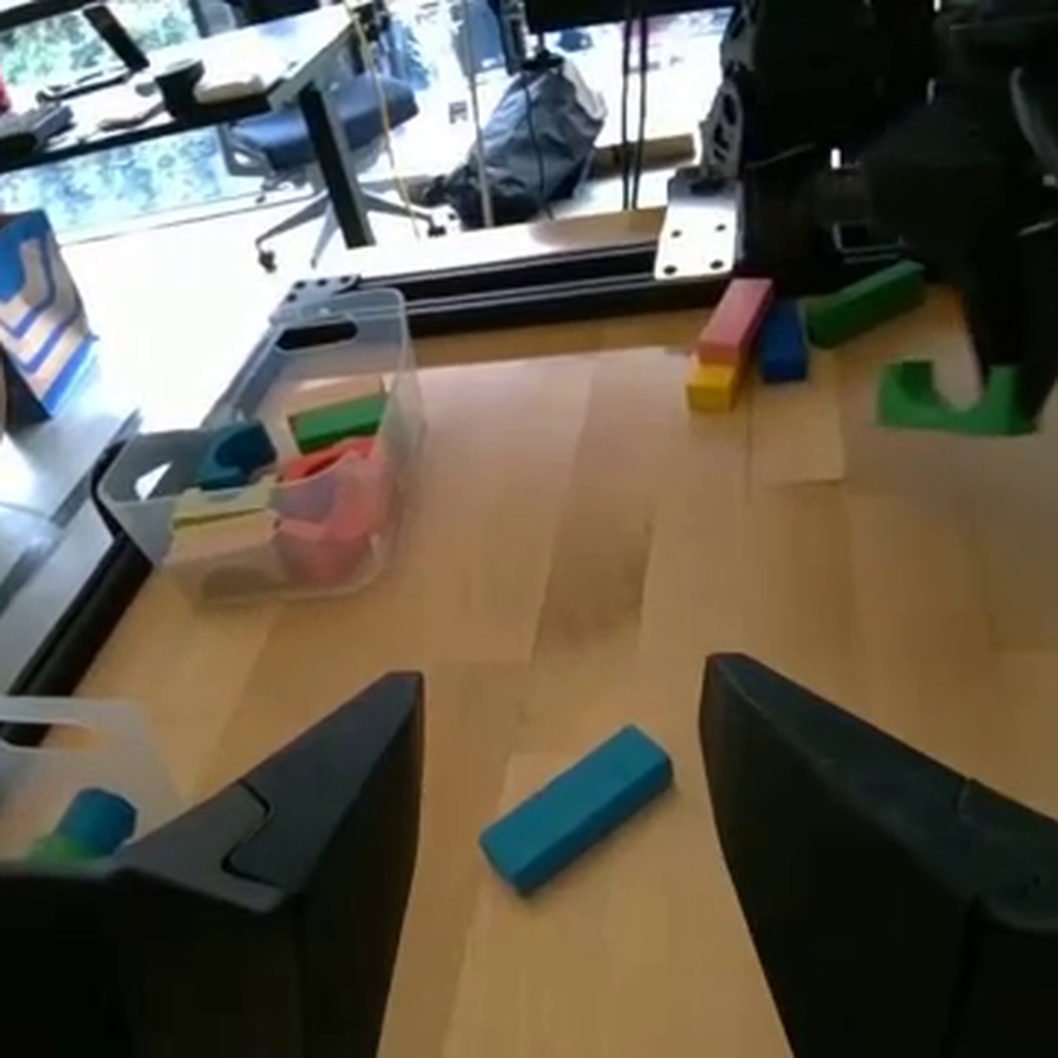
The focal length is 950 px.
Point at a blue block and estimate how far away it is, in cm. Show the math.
Pixel: (533, 841)
Edges: (498, 869), (659, 750)
Span in pixels = sqrt((659 - 498)^2 + (869 - 750)^2) = 200 px
Real span ≈ 7.5 cm
Distance from the camera = focal length * real span / span in pixels = 950 * 7.5 / 200 = 35.6 cm
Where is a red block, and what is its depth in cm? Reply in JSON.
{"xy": [742, 310], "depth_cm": 56.2}
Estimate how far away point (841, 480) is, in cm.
47.2
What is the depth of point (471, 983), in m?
0.33
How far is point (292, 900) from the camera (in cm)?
5.5
